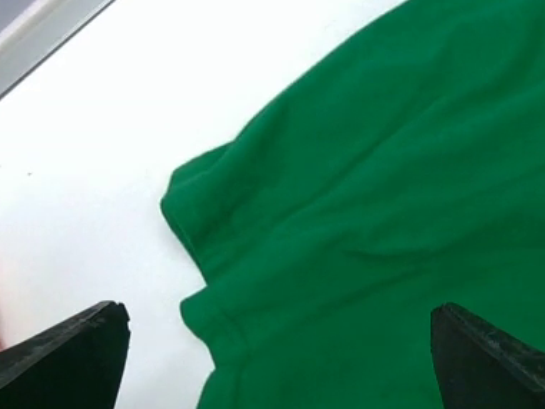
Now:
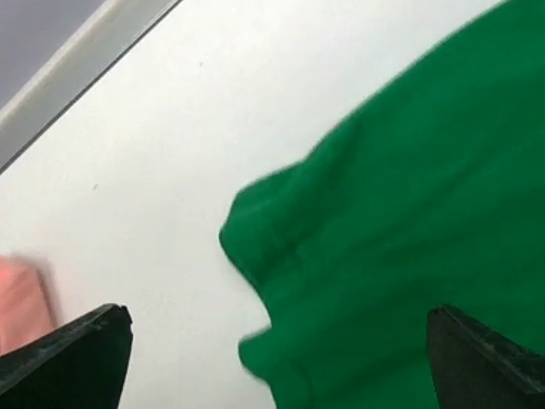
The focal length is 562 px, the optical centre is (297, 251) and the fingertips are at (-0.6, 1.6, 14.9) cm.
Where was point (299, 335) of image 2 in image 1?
[237, 293]
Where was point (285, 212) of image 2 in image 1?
[221, 181]
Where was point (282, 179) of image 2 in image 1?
[216, 155]
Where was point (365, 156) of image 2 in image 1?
[290, 133]
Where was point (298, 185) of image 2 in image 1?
[232, 157]
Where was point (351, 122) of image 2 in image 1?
[278, 103]
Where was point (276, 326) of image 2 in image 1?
[213, 287]
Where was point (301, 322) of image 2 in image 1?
[237, 281]
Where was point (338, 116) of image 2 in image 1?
[264, 101]
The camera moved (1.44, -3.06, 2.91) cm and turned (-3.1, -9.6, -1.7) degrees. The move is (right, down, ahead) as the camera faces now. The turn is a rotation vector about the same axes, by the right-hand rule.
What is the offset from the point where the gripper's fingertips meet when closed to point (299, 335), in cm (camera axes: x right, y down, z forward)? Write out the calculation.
Match in image 1: (237, 293)
Lens distortion: small
With the camera's turn undone = (237, 293) rotated by (3.1, 9.6, 1.7) degrees = (331, 262)
Parallax in y = 262 - 335 = -73 px
Pixels from centre = 262 - 251 = 11 px
Depth = (focal length * move down - pixels from centre * move ahead) / parallax = (562 * (-3.06) - 11 * 2.91) / (-73) = (-1719.72 - 32.01) / (-73) = -1751.73 / (-73) = 24.0 cm
Right of the camera = (x - centre x) * depth / focal length = (299 - 297) * 24.0 / 562 = 0.1 cm
Down from the camera = (y - centre y) * depth / focal length = (335 - 251) * 24.0 / 562 = 3.6 cm
Offset = (right, down, depth) - fingertips = (0.1, 3.6, 24.0) - (-0.6, 1.6, 14.9) = (0.7, 2.0, 9.1) cm
If I closed now, would that point be between the fingertips? no
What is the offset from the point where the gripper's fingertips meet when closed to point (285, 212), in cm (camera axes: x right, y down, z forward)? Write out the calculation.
Match in image 1: (221, 181)
Lens distortion: small
With the camera's turn undone = (221, 181) rotated by (3.1, 9.6, 1.7) degrees = (318, 150)
Parallax in y = 150 - 212 = -62 px
Pixels from centre = 150 - 251 = -101 px
Depth = (focal length * move down - pixels from centre * move ahead) / parallax = (562 * (-3.06) - (-101) * 2.91) / (-62) = (-1719.72 - (-293.91)) / (-62) = -1425.81 / (-62) = 23.0 cm
Right of the camera = (x - centre x) * depth / focal length = (285 - 297) * 23.0 / 562 = -0.5 cm
Down from the camera = (y - centre y) * depth / focal length = (212 - 251) * 23.0 / 562 = -1.6 cm
Offset = (right, down, depth) - fingertips = (-0.5, -1.6, 23.0) - (-0.6, 1.6, 14.9) = (0.1, -3.2, 8.1) cm
If I closed now, would that point be between the fingertips? no
